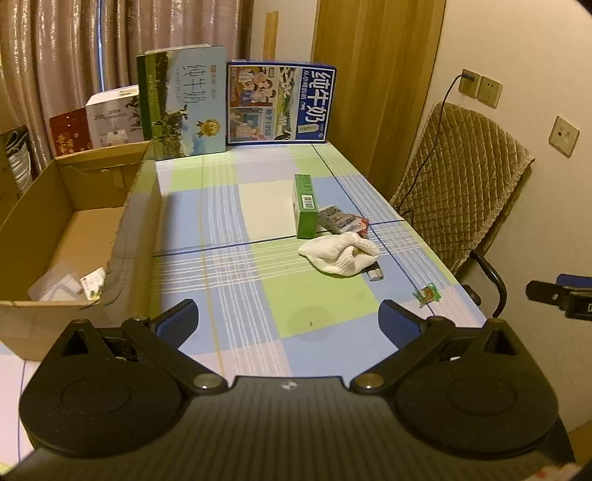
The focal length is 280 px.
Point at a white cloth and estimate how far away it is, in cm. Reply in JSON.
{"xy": [344, 254], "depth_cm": 38.6}
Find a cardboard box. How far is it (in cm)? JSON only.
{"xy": [111, 111], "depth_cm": 48.3}
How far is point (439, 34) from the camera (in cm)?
70.1
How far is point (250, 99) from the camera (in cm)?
63.0
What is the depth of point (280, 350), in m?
0.305
